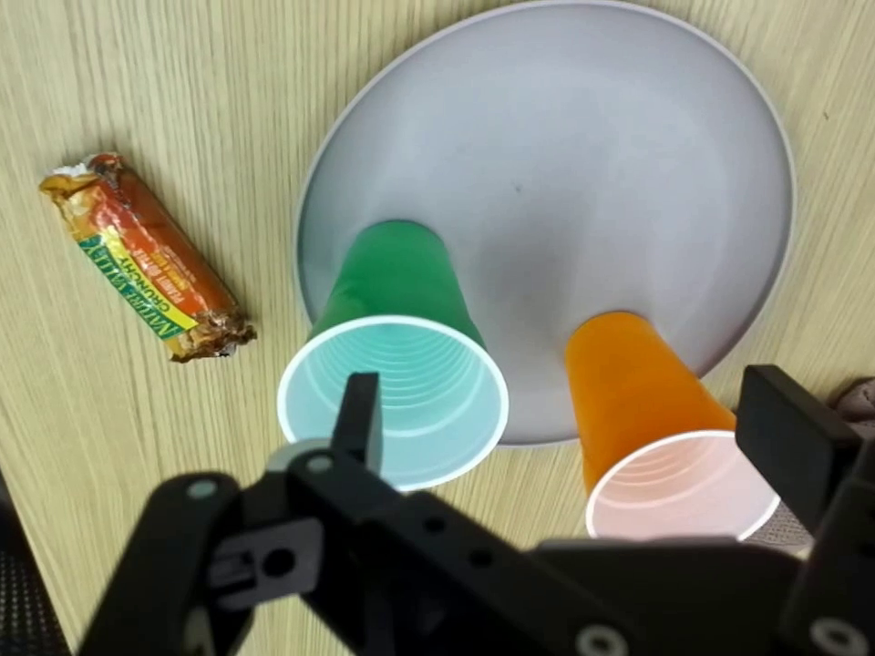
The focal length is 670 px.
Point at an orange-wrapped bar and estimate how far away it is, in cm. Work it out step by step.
Position in the image: (147, 265)
Endpoints: (73, 165), (223, 355)
Apparent size = sqrt((223 - 73)^2 + (355 - 165)^2) = 242 px
Physical size ≈ 11.7 cm
Distance from the camera = focal length * physical size / apparent size = 670 * 11.7 / 242 = 32.4 cm
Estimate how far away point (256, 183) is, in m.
0.342
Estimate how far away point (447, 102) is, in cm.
31.9
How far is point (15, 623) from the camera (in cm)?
76.1
